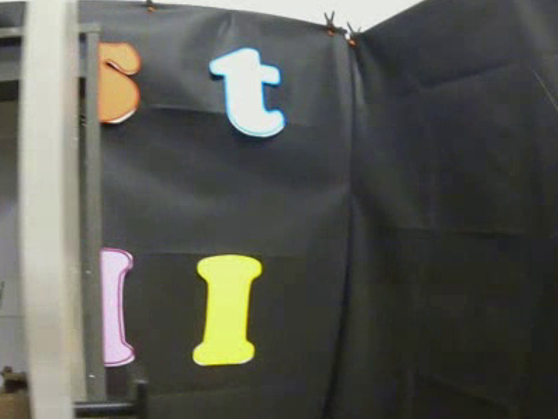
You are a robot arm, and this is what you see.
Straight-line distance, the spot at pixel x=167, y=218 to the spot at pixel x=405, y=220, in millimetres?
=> ~502 mm.
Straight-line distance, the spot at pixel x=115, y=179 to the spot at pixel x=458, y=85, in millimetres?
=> ~735 mm.
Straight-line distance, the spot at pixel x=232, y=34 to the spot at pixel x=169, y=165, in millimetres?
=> ~401 mm.
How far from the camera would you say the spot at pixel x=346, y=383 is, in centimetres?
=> ~100.4 cm.
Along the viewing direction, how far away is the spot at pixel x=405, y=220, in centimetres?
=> ~96.4 cm.
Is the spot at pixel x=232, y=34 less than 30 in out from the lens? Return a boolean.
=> False
